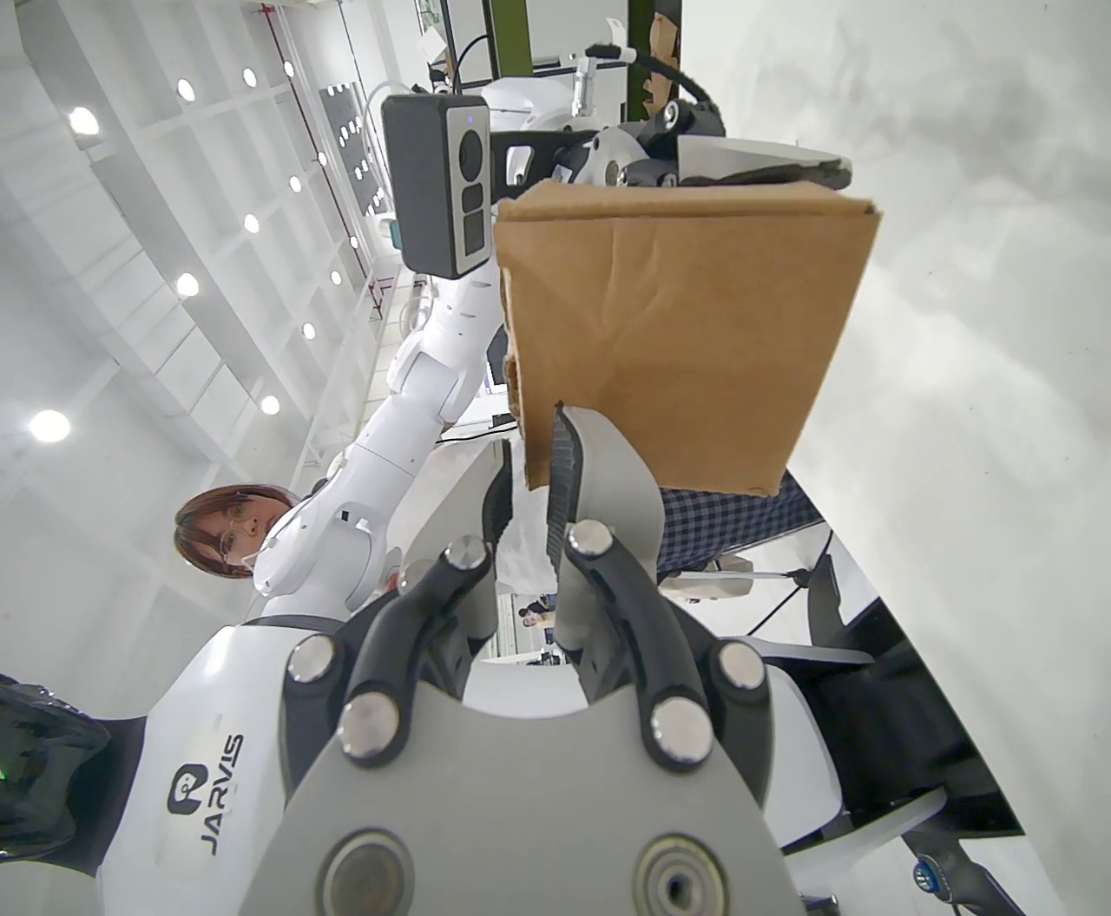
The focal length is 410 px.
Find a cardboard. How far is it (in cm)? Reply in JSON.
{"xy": [692, 316], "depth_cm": 10.8}
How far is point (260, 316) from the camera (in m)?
4.75
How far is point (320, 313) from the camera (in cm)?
586.7
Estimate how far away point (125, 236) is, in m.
3.49
